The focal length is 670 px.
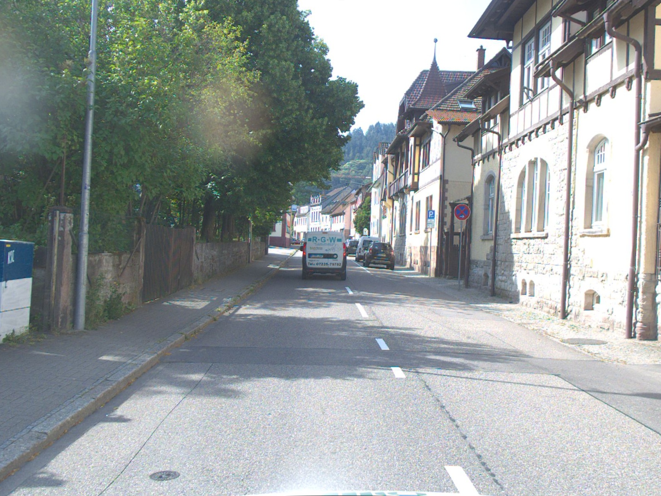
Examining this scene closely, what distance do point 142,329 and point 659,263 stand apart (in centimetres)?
891

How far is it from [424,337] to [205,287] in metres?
8.88

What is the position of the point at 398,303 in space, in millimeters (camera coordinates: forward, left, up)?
(16517, -1670, -1306)

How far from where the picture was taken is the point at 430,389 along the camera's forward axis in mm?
6775

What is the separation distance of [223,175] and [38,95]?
45.8ft

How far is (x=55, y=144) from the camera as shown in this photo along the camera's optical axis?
9.91 m

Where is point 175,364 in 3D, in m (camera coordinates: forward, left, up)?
(8.00, 1.85, -1.33)

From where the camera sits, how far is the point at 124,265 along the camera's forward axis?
11801mm

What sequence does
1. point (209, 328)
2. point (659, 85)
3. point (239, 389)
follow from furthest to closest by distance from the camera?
point (659, 85) → point (209, 328) → point (239, 389)

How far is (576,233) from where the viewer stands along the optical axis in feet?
49.8

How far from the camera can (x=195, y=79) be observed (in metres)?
11.1

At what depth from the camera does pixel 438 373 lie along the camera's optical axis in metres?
7.82

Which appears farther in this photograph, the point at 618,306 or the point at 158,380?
the point at 618,306

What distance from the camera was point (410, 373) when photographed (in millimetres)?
7775

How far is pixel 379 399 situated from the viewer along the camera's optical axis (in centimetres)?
648

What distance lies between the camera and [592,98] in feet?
47.6

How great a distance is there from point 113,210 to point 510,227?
13.0 m

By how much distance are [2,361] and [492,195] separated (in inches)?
753

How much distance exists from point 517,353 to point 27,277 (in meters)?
6.80

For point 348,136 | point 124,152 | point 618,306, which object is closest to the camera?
point 124,152

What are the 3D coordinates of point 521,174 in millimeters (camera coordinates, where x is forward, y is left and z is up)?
(19765, -5672, 2076)

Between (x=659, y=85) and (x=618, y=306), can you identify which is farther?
(x=618, y=306)
